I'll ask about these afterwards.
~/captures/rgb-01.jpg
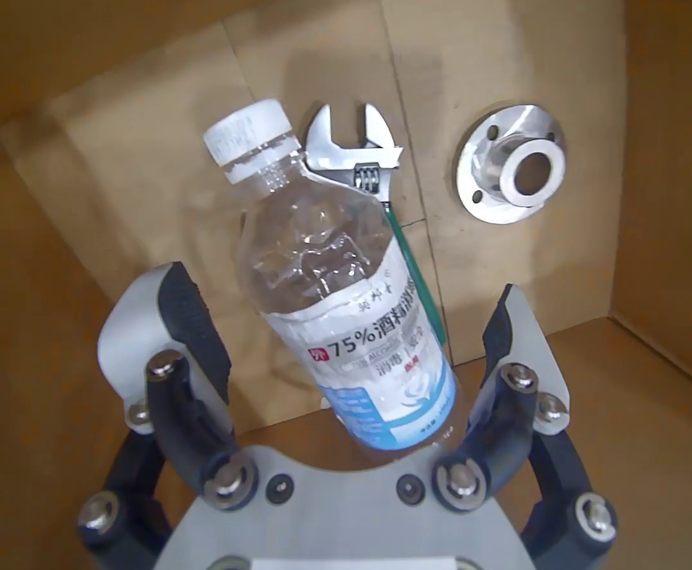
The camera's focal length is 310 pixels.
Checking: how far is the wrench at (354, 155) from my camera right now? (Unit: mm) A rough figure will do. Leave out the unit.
136
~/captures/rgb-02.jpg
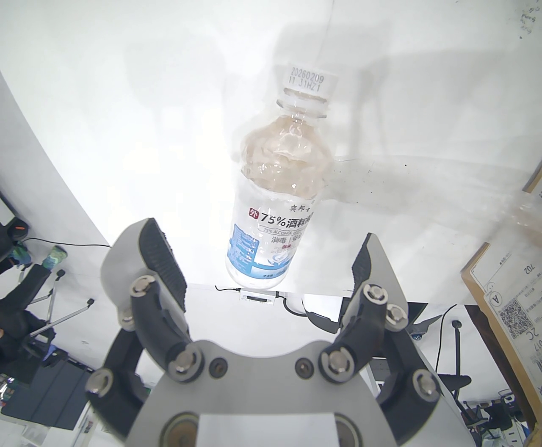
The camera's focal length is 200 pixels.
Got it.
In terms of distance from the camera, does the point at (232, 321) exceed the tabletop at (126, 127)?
Yes.
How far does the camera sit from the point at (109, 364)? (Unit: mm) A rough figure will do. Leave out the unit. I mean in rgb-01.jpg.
81
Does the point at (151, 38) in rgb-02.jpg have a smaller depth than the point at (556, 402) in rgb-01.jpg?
No.
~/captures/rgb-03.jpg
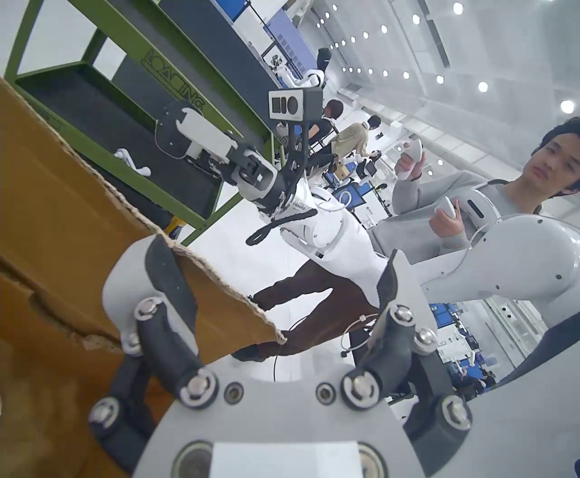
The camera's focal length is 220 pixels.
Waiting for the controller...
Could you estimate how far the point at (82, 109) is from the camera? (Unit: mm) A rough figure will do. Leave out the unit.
629
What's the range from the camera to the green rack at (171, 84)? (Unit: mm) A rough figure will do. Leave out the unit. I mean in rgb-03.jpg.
496
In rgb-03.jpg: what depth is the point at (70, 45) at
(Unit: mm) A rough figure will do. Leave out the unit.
1290
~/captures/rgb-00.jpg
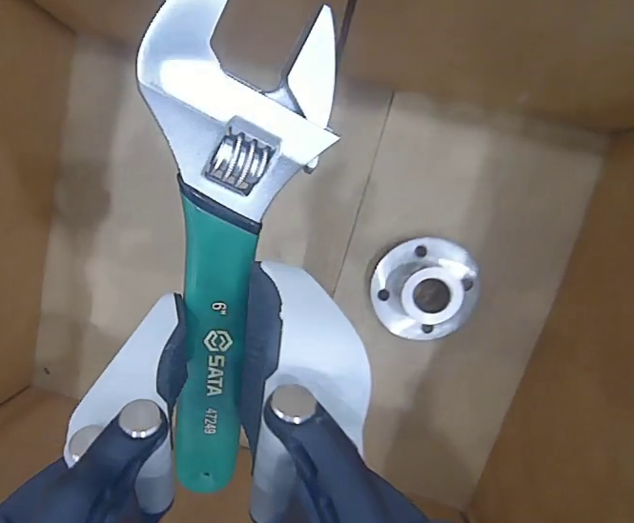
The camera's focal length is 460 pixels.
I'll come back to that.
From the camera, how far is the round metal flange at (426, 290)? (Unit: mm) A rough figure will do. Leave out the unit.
248
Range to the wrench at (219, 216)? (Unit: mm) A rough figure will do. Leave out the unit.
112
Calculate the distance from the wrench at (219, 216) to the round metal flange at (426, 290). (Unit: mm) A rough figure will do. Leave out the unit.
159
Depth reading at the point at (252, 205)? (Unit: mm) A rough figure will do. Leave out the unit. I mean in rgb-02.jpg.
136
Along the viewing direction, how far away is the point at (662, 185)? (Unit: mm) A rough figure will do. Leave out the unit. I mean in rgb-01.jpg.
139
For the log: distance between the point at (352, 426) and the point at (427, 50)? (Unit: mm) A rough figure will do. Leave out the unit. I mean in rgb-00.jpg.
152
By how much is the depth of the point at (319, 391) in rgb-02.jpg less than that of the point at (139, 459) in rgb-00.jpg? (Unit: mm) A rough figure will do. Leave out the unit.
20
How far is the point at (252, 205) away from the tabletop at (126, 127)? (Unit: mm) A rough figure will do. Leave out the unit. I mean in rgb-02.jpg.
138
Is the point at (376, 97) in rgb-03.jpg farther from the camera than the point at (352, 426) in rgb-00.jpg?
Yes.
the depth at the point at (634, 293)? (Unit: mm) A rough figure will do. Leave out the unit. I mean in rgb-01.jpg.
181
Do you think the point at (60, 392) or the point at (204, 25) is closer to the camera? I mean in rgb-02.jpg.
point at (204, 25)
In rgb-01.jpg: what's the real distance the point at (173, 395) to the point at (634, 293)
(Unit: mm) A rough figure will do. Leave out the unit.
246
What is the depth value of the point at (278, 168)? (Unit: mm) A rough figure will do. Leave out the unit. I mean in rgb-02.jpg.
121
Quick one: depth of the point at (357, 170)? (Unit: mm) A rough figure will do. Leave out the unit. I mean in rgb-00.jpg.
258
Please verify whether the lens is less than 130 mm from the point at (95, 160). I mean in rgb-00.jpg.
No.
